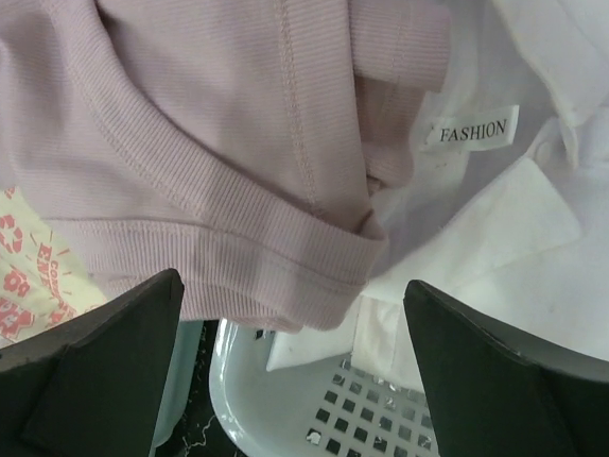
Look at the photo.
With the gripper as reference, the white basket at (x=324, y=422) sits to the right.
Looking down the gripper's axis, the fingertips are behind the pink garment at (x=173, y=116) by 48 millimetres.
In camera coordinates, the white basket at (x=324, y=422) has a depth of 208 millimetres.
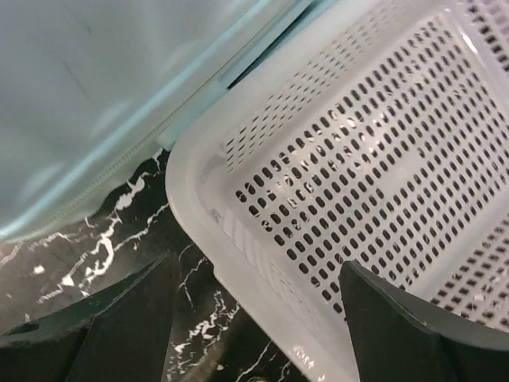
With the gripper as reference, the basket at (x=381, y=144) sits to the right.
Looking down the gripper's axis, the fingertips are behind the basket by 172 millimetres.
In camera coordinates, the zipper teeth at (x=78, y=200) has a depth of 155 millimetres.
